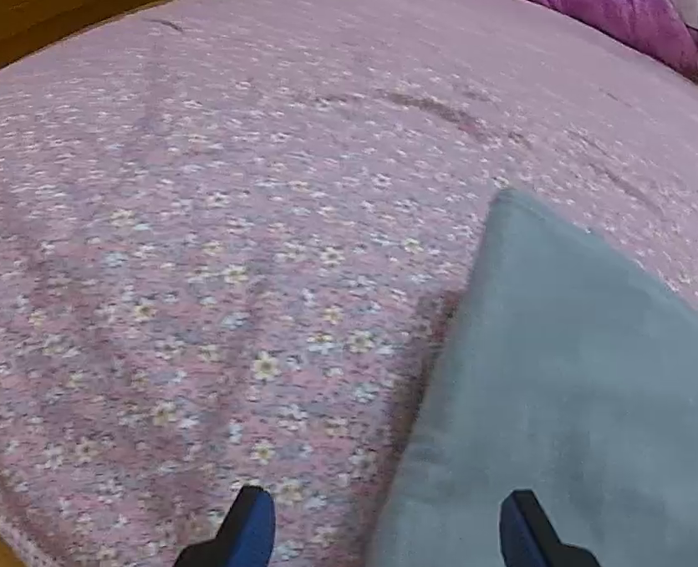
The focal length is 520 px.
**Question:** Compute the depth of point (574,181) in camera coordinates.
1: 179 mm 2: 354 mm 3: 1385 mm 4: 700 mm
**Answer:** 2

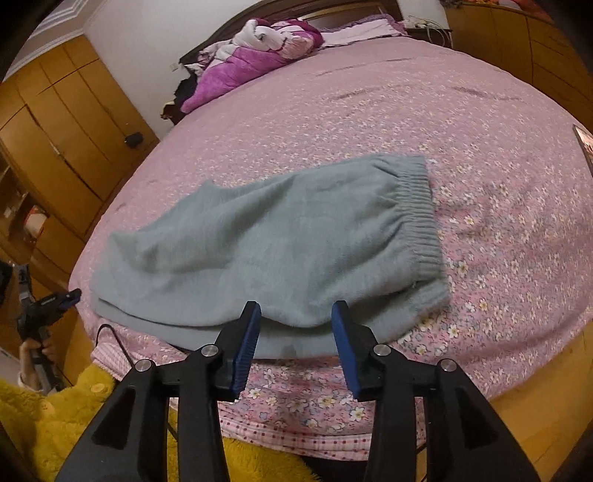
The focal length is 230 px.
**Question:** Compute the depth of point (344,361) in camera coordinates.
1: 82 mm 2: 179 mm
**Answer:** 1

